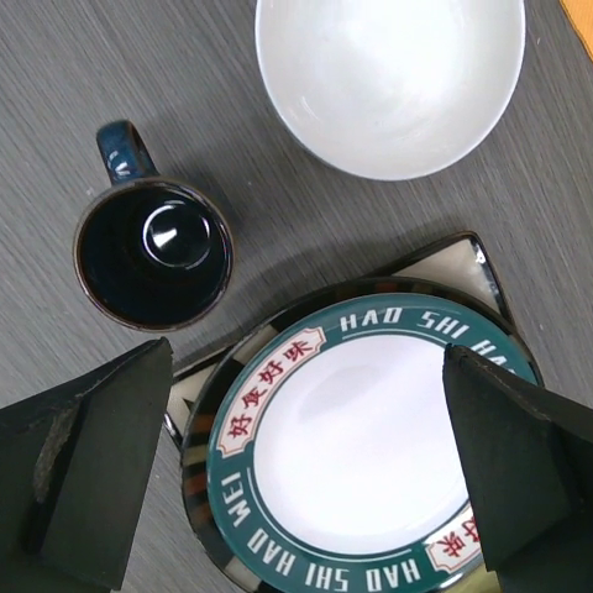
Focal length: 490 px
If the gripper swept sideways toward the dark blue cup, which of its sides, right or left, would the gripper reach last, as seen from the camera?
left
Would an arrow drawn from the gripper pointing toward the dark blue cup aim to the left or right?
left
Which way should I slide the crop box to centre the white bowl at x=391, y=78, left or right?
right
